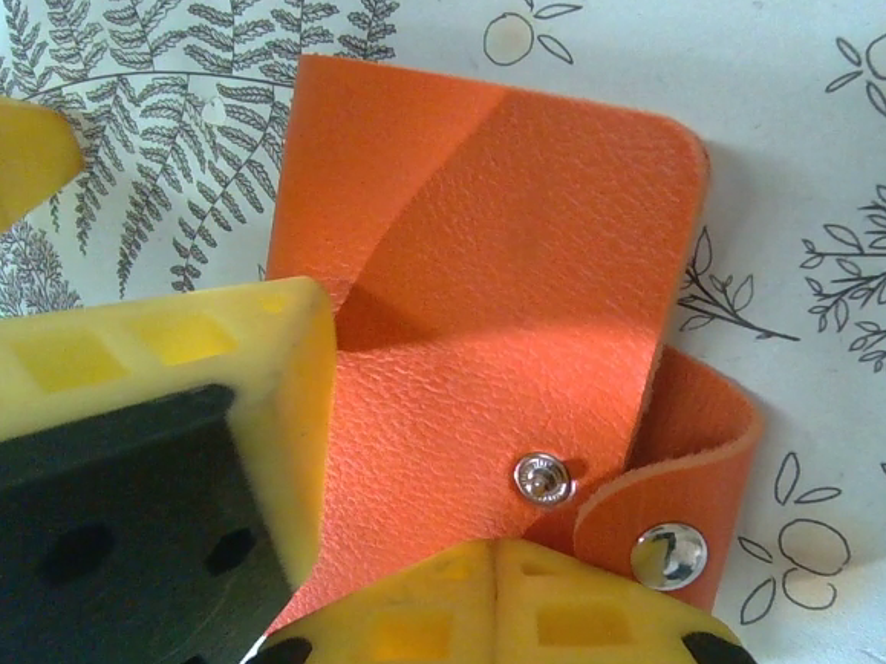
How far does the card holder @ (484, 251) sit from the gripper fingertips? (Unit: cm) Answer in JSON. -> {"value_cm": 4.9}
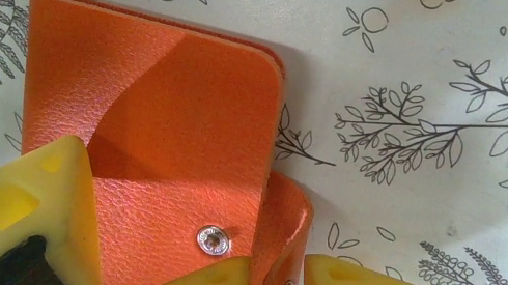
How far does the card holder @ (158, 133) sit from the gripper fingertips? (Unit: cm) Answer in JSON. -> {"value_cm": 4.7}
